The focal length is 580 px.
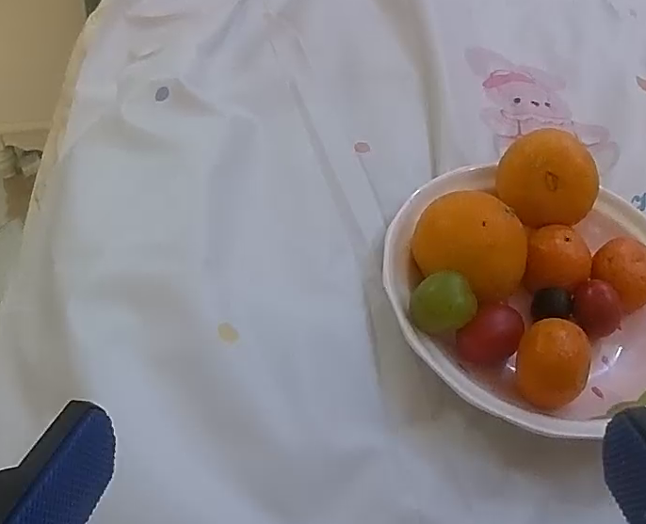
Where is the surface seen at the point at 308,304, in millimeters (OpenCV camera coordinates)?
(-7, 21, 292)

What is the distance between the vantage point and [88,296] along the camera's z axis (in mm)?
273

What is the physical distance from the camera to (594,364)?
11.70 inches

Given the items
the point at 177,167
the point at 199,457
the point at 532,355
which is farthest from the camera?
the point at 177,167

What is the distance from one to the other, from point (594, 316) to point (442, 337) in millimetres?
91

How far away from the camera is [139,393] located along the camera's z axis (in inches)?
9.64

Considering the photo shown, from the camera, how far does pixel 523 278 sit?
0.32 metres

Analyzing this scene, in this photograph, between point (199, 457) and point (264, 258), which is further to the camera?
point (264, 258)

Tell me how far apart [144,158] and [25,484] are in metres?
0.28

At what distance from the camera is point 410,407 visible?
270 millimetres

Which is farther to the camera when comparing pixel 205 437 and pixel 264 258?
pixel 264 258

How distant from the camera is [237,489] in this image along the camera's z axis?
0.751 ft

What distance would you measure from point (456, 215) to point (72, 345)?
0.20 metres

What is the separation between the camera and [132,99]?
14.36 inches

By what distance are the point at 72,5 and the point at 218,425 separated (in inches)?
28.82

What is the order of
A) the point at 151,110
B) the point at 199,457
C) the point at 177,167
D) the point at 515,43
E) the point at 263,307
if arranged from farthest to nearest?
1. the point at 515,43
2. the point at 151,110
3. the point at 177,167
4. the point at 263,307
5. the point at 199,457

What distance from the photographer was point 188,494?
22.3cm

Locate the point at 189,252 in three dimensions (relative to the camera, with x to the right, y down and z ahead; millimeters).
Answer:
(-68, -5, 292)

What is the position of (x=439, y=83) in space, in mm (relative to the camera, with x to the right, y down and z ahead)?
(87, -135, 419)

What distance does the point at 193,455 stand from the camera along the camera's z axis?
0.23 metres

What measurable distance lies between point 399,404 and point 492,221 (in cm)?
10.4

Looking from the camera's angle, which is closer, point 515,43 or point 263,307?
point 263,307

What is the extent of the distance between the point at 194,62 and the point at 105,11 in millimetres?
121
